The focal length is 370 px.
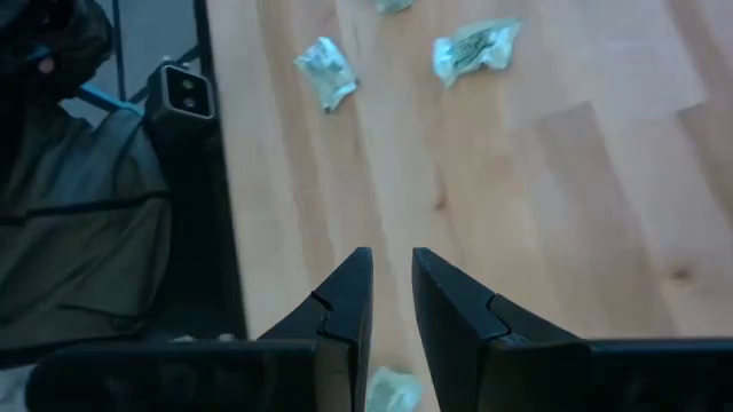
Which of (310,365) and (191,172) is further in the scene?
(191,172)

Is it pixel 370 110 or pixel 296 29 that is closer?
pixel 370 110

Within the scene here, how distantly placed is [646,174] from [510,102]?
7.7 cm

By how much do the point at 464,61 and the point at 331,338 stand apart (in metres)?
0.207

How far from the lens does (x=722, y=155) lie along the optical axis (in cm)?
16.4

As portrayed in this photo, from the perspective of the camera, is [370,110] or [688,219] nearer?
[688,219]

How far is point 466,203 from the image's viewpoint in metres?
0.221

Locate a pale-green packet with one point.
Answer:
(394,393)

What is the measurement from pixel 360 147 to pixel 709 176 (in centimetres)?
18.7

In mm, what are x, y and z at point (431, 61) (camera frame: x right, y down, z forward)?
(43, -92, 241)

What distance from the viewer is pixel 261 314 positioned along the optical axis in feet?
0.973

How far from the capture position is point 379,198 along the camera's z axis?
0.251m

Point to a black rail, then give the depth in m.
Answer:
(209, 229), 0.356 m

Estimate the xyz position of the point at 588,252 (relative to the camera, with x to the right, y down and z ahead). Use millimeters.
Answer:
(113, 25, 187)

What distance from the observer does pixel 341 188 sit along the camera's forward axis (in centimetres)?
26.8

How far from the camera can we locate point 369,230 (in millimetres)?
253

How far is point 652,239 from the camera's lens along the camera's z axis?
17.4cm

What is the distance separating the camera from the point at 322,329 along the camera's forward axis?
0.061 meters

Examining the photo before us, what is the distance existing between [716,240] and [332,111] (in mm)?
229
